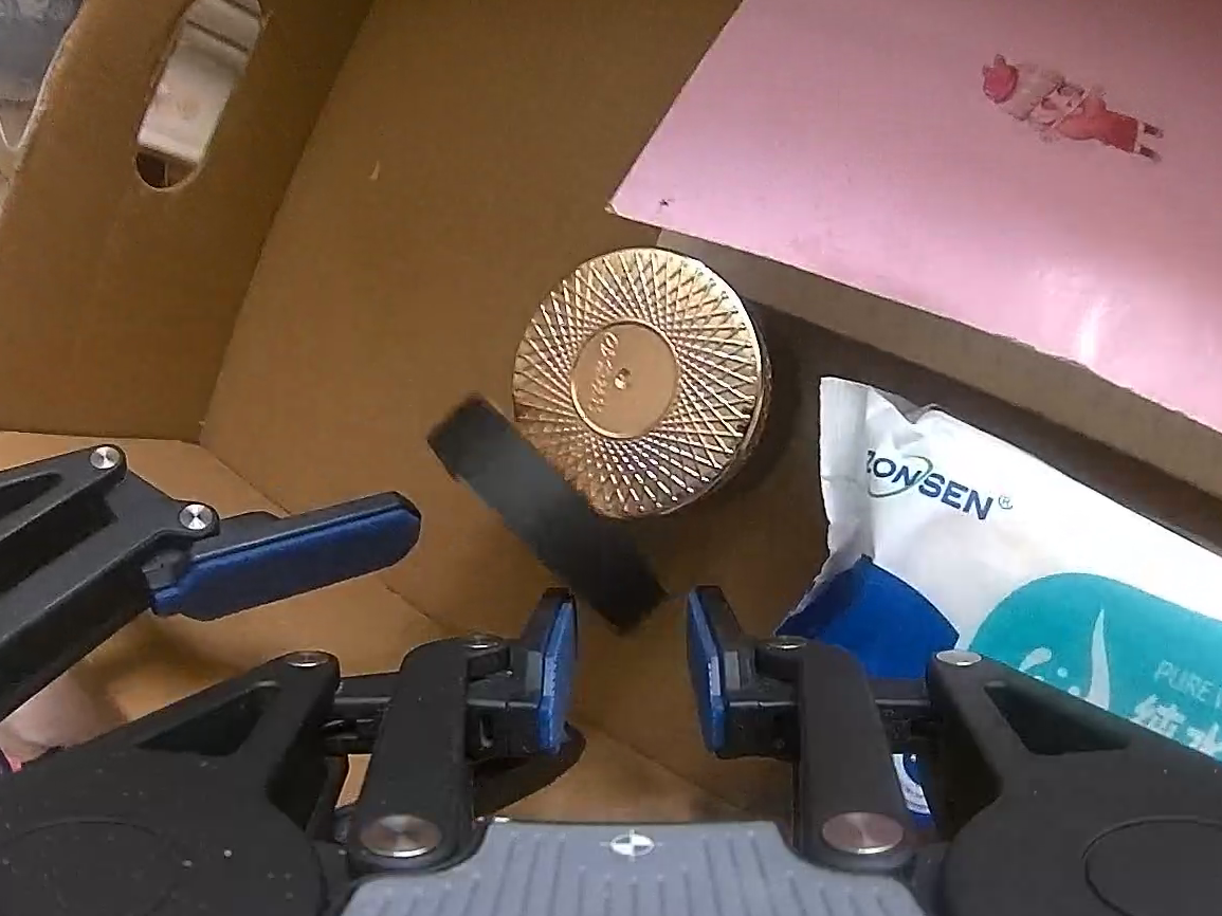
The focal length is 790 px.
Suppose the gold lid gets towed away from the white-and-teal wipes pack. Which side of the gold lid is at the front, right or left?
left
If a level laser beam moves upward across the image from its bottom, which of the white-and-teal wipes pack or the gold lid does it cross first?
the white-and-teal wipes pack
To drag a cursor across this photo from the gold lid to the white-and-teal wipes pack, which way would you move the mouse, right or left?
right
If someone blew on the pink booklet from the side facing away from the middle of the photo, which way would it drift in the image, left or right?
left
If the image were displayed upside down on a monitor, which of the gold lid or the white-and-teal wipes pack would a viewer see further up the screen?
the white-and-teal wipes pack
